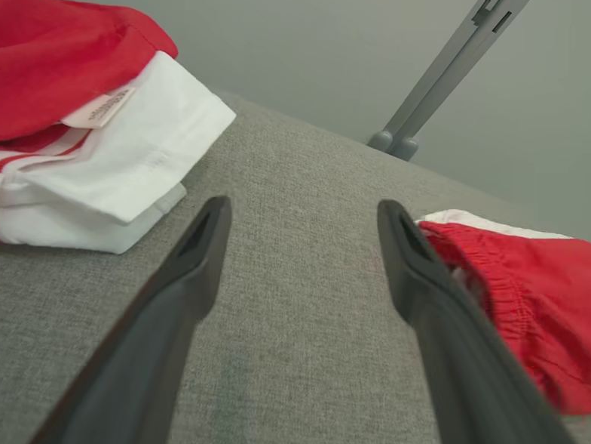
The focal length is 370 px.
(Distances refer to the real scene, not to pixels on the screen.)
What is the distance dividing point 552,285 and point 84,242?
0.816 feet

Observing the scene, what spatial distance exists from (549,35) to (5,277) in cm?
63.5

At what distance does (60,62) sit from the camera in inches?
6.16

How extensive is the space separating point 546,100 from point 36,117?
2.166 feet

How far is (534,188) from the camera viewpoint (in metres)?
0.70

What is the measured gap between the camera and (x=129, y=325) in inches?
2.69

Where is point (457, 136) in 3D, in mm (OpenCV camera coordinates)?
(272, -144, 604)

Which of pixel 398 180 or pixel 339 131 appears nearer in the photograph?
pixel 398 180

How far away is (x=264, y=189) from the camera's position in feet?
0.74

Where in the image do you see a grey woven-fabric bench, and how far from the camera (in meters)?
[293, 370], 0.163 meters

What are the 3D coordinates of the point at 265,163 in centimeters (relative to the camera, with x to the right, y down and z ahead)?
(-2.0, -3.9, 24.3)

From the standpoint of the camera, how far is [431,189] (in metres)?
0.32

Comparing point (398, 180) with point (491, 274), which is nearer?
point (491, 274)

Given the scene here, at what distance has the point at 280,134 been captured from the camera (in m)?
0.28

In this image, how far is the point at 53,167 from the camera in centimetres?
13.4

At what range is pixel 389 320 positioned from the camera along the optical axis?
202mm

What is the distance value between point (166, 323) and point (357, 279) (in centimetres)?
15.2

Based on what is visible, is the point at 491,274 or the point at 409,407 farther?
the point at 491,274

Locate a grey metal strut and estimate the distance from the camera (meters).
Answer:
(473,37), 0.479 meters
